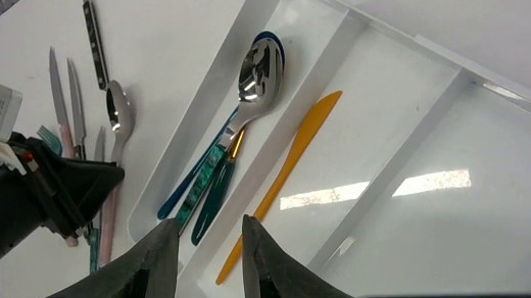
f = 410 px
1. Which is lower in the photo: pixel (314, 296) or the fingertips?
Pixel (314, 296).
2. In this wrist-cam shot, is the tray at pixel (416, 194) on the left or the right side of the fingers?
Right.
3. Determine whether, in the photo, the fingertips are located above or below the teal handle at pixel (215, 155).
Below.
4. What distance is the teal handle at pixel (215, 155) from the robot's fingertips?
199 millimetres.
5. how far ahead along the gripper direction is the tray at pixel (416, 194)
73 millimetres.
